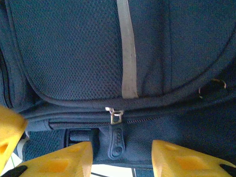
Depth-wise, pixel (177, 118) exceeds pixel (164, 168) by 41 mm.
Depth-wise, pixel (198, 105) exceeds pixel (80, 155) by 26 mm.
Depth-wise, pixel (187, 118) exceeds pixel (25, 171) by 48 mm.
